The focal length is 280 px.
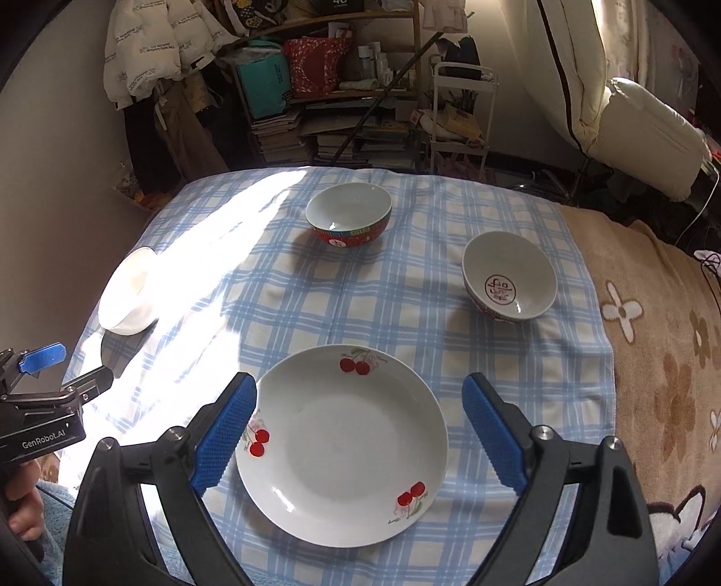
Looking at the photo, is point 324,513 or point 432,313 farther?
point 432,313

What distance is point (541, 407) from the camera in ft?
0.742

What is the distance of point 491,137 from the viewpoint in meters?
1.071

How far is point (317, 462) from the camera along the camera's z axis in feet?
0.749

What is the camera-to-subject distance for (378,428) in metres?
0.242

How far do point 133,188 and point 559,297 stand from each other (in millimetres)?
1416

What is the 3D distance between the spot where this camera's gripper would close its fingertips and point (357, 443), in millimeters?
144

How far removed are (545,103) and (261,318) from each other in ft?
2.829

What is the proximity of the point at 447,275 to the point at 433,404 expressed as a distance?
0.166 meters

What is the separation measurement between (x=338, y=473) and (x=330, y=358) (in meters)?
0.113

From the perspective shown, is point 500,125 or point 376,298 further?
point 500,125

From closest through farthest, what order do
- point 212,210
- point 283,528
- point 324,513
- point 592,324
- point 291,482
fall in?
point 283,528
point 324,513
point 291,482
point 592,324
point 212,210

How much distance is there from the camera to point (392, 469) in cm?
21.5

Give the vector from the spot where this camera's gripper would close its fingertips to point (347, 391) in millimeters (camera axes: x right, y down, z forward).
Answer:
(-13, 54, 134)

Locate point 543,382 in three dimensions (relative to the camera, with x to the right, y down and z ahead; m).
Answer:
(0.195, 0.088, 0.239)

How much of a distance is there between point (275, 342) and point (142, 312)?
7.51 inches

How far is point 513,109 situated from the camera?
0.911 meters

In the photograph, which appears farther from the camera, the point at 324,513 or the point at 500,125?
the point at 500,125

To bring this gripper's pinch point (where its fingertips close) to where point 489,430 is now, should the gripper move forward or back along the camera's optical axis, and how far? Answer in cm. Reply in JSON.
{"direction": "back", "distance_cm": 5.0}

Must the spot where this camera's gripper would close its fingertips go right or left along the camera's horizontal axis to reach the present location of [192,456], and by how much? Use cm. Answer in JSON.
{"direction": "left", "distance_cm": 5.0}

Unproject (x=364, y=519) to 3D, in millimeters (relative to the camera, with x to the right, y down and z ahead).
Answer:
(4, 190, 184)

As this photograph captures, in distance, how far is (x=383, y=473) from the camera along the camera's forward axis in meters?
0.214

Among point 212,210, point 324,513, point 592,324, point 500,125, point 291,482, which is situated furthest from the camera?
point 500,125

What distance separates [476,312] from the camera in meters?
0.299

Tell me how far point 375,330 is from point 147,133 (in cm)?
114.8

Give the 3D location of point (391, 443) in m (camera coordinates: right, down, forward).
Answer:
(0.030, 0.133, 0.231)

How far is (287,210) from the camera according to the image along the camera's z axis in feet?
1.372
